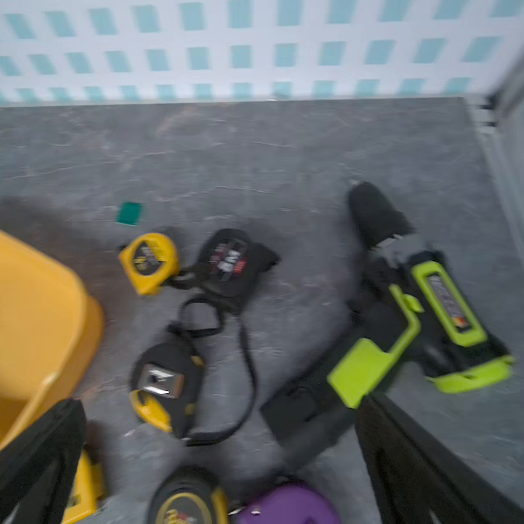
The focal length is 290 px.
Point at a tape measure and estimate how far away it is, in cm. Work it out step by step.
Location: (190, 497)
Edge pixels: (154, 495), (225, 495)
Apparent span = 225 - 154 = 71 px
Real span ≈ 5.5 cm
Distance = focal length · real span / apparent span = 290 · 5.5 / 71 = 22.5 cm
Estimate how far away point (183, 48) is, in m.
0.41
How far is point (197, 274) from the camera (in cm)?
28.1
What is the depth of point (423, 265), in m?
0.26
